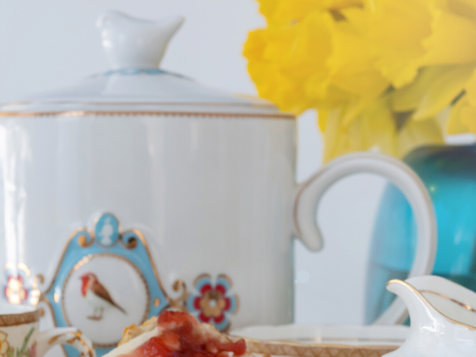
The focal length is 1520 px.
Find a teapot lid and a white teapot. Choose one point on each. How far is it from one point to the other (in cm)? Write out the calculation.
Teapot lid: at (140, 80), depth ≈ 64.1 cm
White teapot: at (128, 198), depth ≈ 61.7 cm
Offset in the image plane ≈ 5.2 cm
Depth offset = 64.1 - 61.7 = 2.4 cm
Total distance = sqrt(offset in the image plane^2 + depth offset^2) = sqrt(5.2^2 + 2.4^2) = 5.7 cm
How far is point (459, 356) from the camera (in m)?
0.51
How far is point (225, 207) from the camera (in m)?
0.63
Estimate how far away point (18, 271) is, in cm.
63.2
